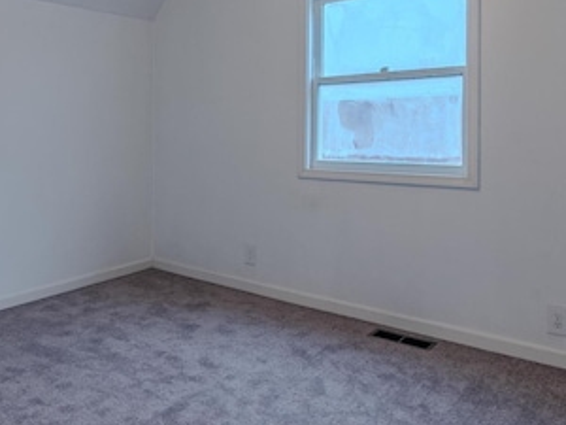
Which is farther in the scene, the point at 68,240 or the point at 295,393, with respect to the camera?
the point at 68,240

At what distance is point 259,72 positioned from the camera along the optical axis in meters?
3.76

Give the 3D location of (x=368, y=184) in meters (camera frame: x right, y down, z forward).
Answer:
(0.51, -0.19, 3.39)

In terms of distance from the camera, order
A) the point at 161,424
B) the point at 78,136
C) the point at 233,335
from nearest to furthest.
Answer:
the point at 161,424 < the point at 233,335 < the point at 78,136

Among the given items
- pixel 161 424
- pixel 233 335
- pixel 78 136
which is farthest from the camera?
pixel 78 136

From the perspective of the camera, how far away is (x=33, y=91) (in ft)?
11.7

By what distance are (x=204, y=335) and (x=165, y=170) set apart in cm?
169

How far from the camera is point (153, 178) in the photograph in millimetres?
4498

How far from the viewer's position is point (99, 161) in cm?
408

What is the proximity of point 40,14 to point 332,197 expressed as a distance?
2.38m

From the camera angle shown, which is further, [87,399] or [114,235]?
[114,235]

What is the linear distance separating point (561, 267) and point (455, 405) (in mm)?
893

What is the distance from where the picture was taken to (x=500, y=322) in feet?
9.99

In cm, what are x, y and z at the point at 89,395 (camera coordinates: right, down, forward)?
(-87, 81, 247)

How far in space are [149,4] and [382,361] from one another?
124 inches

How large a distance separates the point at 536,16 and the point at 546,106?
1.49ft

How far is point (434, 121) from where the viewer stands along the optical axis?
318 cm

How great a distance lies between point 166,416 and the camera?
7.67 feet

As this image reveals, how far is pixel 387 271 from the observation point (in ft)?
11.1

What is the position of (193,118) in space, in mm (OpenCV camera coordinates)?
(-714, -749, 4172)

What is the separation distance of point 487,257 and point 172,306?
6.43 feet

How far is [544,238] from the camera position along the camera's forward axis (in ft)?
9.39
